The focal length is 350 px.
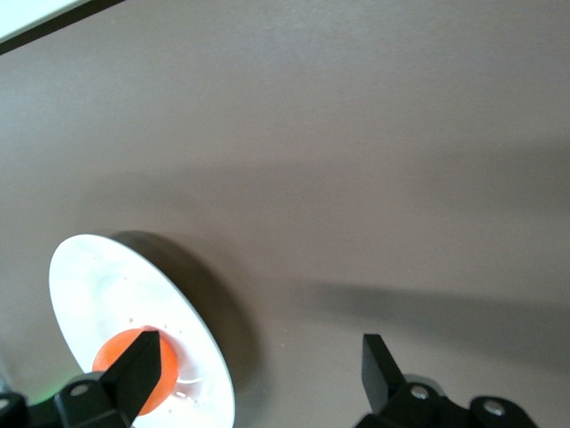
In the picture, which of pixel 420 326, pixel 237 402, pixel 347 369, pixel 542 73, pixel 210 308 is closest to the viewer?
pixel 542 73

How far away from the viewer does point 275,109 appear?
7.40 inches

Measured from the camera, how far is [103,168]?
0.907 ft

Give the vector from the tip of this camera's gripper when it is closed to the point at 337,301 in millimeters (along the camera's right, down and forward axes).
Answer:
(42, -6, 49)

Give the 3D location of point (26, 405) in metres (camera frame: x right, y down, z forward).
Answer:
(-0.081, 0.059, 0.106)

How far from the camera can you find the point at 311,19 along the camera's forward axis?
0.536 feet

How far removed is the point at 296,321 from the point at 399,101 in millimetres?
153

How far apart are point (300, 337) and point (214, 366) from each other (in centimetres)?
7.5

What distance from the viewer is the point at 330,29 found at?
161mm

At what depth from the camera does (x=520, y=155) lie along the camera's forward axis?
0.470 ft

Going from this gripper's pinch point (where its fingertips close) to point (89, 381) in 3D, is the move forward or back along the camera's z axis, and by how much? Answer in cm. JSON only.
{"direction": "back", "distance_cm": 5.4}

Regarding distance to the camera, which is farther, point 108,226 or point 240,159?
point 108,226

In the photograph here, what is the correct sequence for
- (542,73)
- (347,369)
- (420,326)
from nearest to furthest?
(542,73) < (420,326) < (347,369)

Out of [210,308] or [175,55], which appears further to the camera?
[210,308]

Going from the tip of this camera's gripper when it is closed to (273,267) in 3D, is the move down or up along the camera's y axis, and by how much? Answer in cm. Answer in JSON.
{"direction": "up", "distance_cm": 2.6}

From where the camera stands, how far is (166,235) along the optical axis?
0.879 ft

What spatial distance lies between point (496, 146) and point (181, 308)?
22.3cm

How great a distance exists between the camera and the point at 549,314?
0.159m

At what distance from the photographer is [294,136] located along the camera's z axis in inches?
7.42

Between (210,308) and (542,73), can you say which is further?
(210,308)

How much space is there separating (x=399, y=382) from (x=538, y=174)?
0.104 metres

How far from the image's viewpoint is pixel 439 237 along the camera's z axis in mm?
171

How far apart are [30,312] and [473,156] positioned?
1.779 ft

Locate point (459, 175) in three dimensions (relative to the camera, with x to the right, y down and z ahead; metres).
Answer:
(0.078, -0.018, 0.157)

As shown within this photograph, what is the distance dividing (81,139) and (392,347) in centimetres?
27.9

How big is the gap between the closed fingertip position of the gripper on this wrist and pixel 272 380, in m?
0.124

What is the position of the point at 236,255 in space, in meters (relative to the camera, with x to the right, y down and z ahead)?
(-0.035, 0.028, 0.240)
